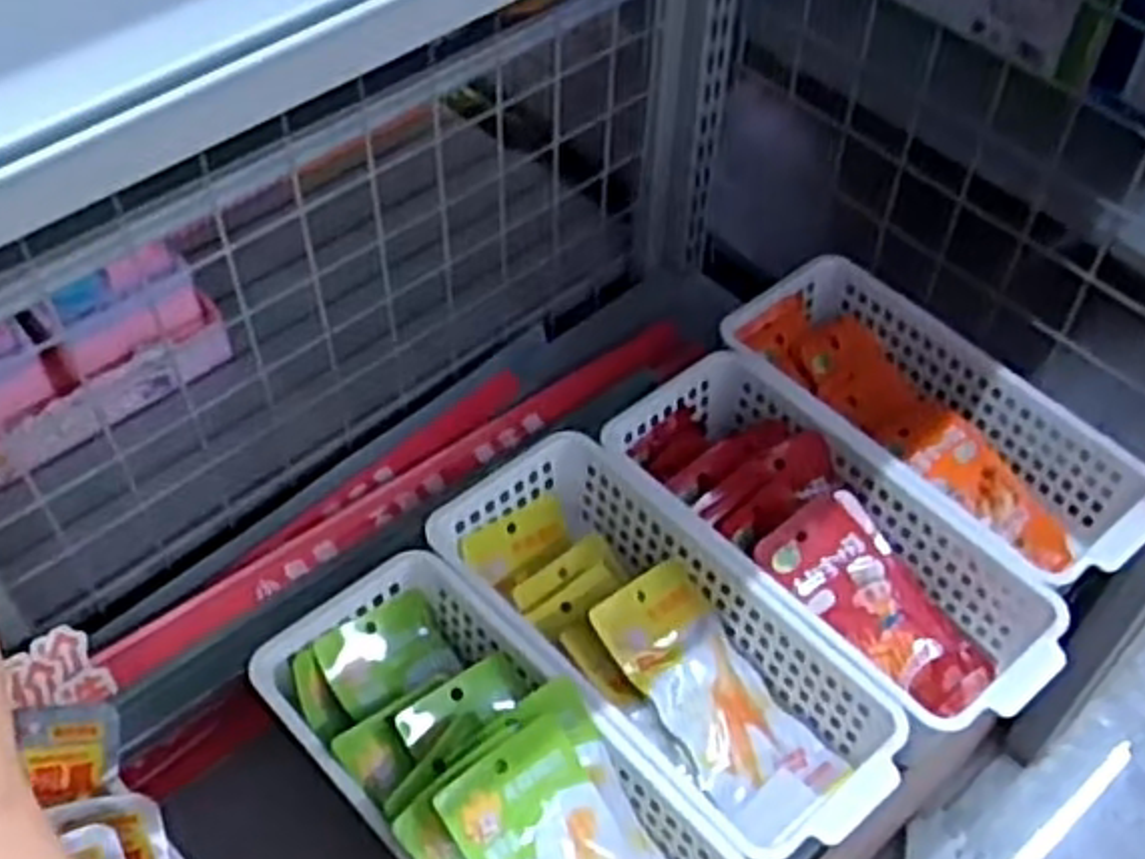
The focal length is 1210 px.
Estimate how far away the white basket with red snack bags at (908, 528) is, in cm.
77.4
